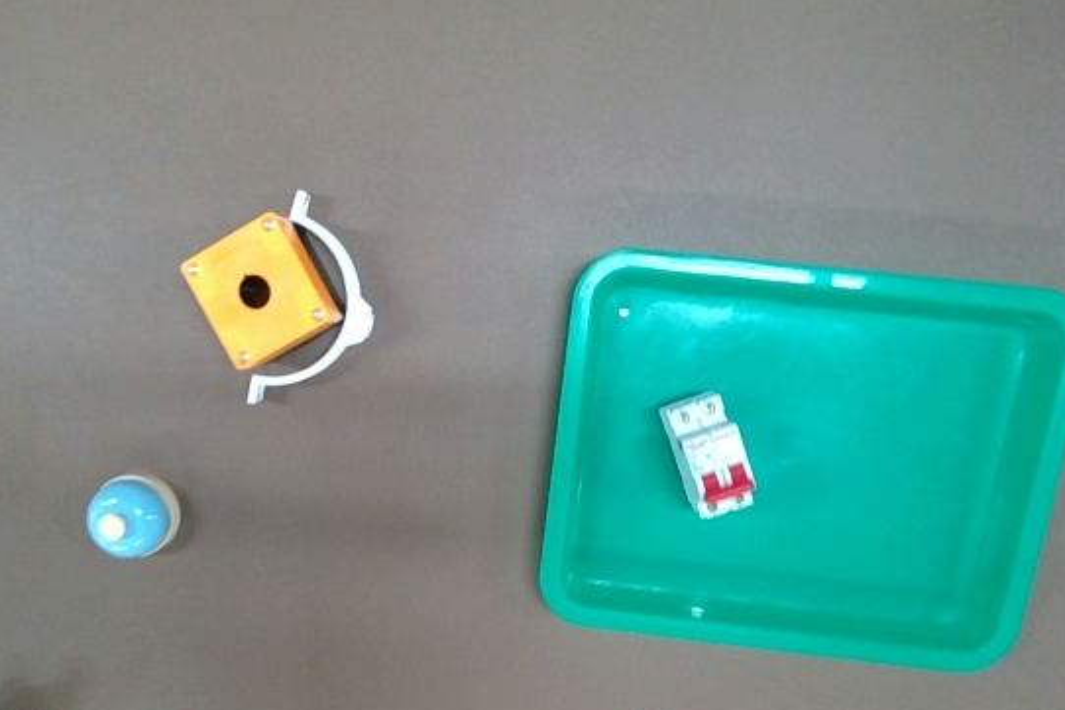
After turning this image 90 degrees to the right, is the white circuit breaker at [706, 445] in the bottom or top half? bottom
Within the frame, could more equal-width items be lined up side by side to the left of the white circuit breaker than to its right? yes
